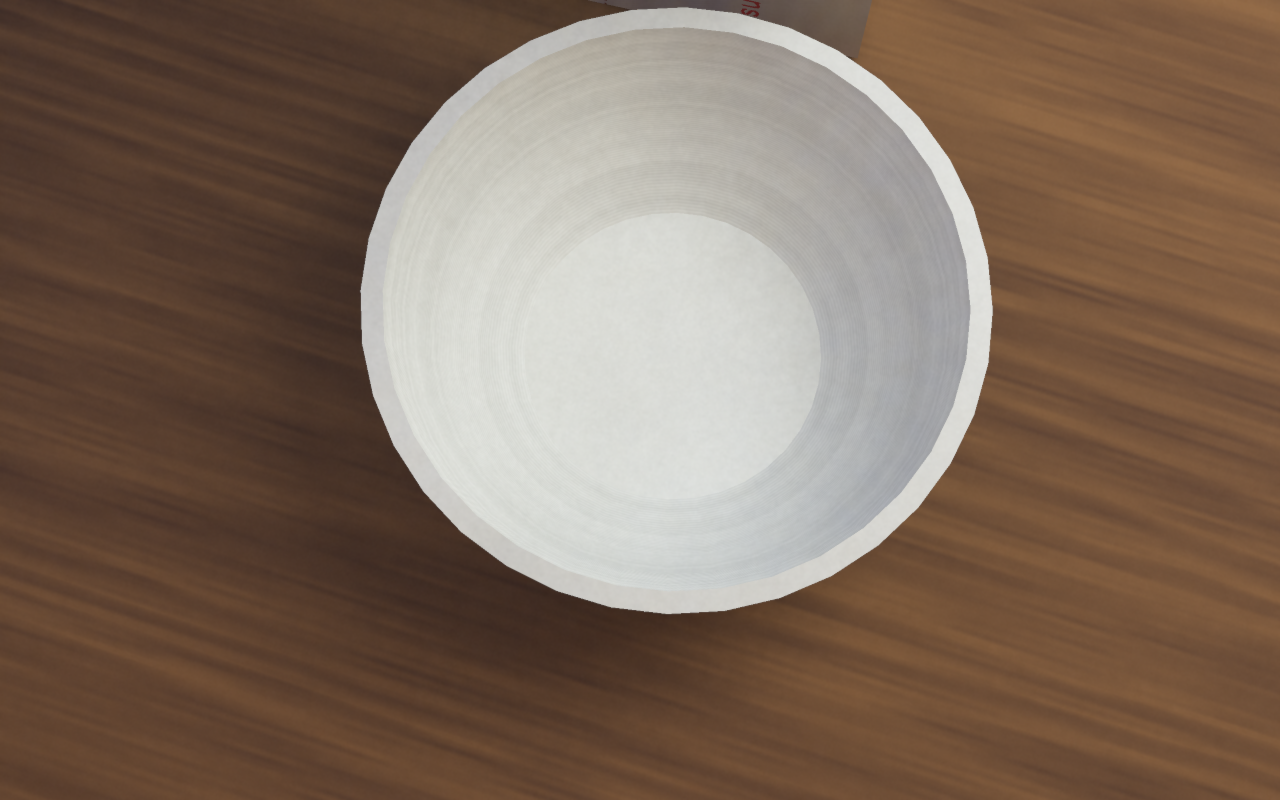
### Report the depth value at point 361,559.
33.4 centimeters

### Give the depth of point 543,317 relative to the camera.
33.9 centimeters

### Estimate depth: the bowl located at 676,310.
33.9 centimeters

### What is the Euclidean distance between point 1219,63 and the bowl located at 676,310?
9.4 centimeters

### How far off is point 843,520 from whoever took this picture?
31.4 centimeters

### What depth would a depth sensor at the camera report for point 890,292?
33.0 centimeters

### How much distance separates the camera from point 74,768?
32.6 centimeters

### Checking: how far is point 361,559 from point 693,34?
9.0 centimeters

